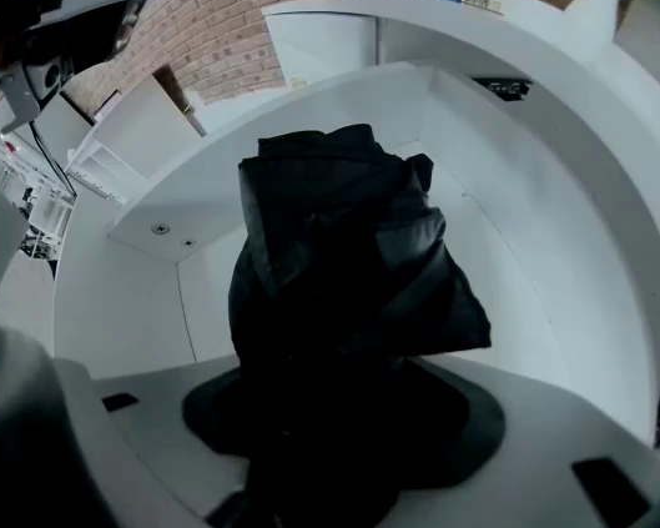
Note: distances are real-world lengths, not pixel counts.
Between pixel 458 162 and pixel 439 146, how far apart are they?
23 millimetres

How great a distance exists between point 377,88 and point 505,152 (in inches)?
3.87

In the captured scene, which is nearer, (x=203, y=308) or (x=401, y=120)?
(x=401, y=120)

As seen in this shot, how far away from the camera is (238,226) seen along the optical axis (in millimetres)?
168

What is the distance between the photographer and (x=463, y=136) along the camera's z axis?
0.352 feet

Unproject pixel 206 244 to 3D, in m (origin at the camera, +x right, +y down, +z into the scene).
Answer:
(-0.121, -0.019, 0.168)

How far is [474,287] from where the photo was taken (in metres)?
0.119

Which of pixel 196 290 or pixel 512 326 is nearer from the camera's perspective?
pixel 512 326

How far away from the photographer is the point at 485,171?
10.8 cm

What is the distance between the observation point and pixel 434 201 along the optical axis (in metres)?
0.140

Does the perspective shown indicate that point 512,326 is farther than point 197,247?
No

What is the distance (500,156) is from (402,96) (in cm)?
8.5

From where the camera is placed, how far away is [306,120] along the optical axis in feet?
0.350

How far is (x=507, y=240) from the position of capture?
11.8 cm

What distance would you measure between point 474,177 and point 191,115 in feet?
4.986

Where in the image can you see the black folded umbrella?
(343, 267)

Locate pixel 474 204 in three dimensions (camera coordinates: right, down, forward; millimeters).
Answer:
(125, -52, 133)

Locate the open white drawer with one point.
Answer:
(530,191)

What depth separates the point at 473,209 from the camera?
0.132m
